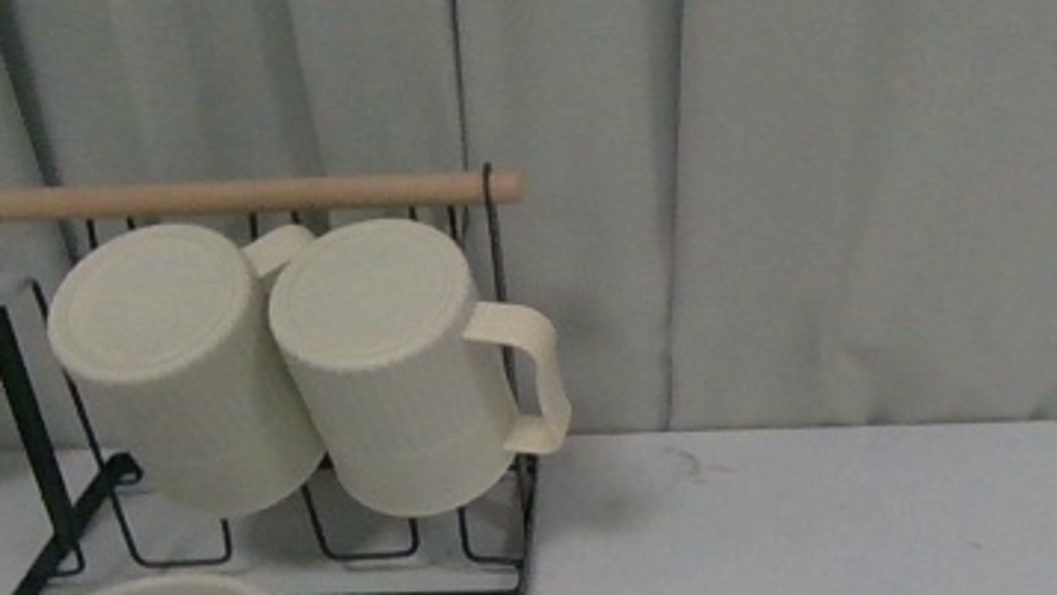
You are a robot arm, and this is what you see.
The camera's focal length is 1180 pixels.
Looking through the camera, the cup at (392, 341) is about 41.5 centimetres away.
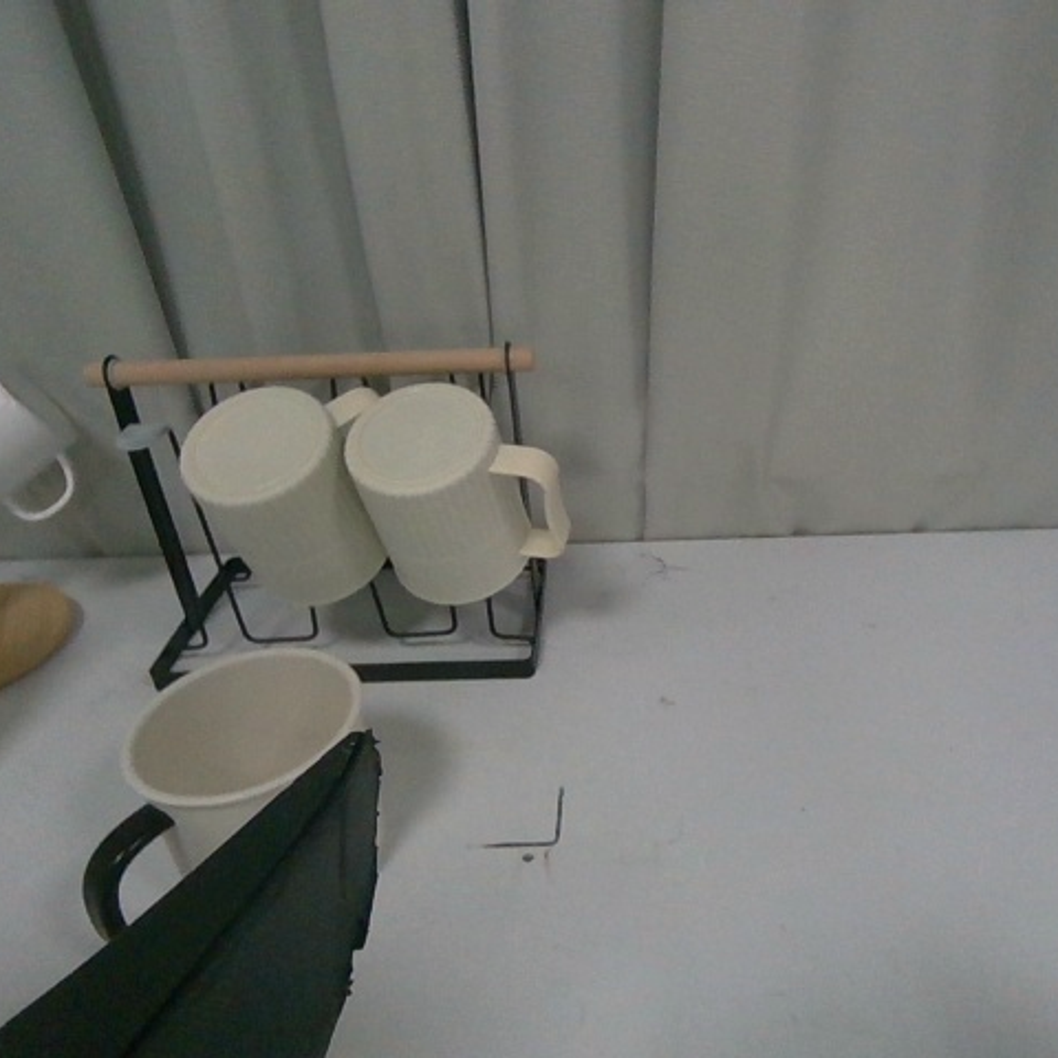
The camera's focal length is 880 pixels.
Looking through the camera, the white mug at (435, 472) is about 41.4 centimetres away.
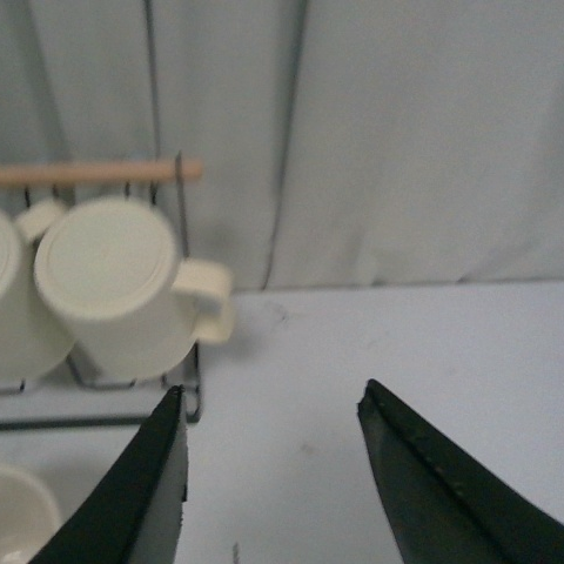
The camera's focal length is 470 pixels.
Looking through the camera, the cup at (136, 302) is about 24.2 centimetres away.
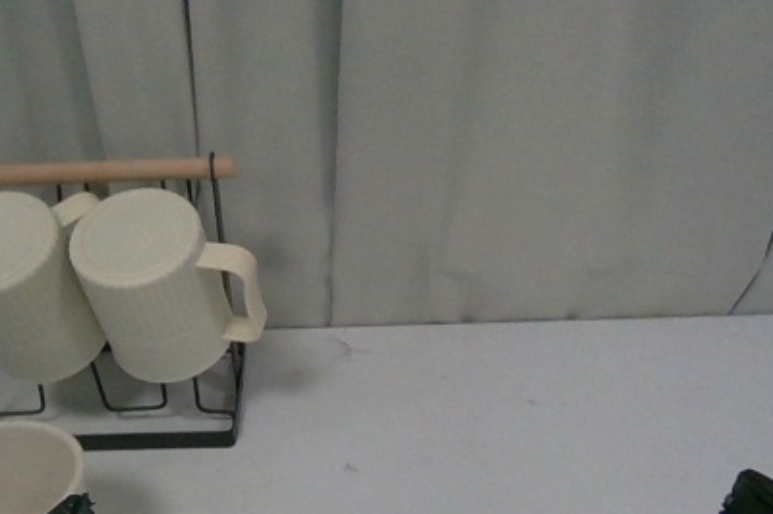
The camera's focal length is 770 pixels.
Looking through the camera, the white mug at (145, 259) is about 41.7 centimetres away.
